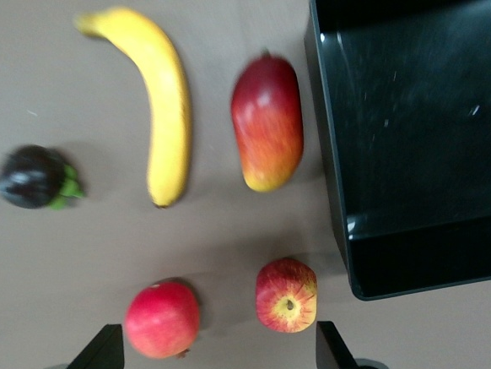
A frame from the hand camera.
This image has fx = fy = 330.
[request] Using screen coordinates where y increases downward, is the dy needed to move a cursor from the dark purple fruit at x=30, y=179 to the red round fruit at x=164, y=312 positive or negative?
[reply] positive
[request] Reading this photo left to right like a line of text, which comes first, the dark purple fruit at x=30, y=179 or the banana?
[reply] the dark purple fruit
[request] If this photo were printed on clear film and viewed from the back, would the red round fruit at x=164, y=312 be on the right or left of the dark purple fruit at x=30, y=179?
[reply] left
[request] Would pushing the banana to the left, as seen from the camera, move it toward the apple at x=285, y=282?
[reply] no
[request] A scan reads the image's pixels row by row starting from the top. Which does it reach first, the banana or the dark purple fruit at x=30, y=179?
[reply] the banana
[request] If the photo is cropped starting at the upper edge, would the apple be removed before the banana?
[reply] no
